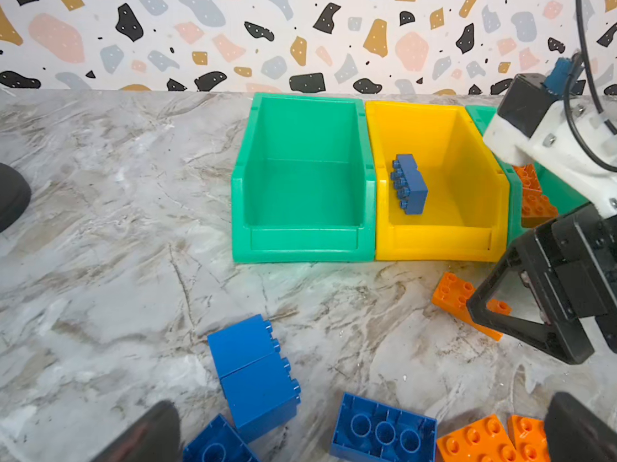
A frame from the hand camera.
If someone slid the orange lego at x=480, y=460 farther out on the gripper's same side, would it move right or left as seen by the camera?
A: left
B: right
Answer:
B: right
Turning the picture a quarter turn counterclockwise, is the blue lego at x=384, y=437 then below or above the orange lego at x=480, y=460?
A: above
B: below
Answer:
B: below
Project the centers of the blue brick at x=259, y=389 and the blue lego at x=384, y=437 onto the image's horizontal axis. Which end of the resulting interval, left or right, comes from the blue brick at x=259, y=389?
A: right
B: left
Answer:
B: left
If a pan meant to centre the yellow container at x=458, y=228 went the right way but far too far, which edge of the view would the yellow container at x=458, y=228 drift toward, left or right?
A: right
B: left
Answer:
B: left
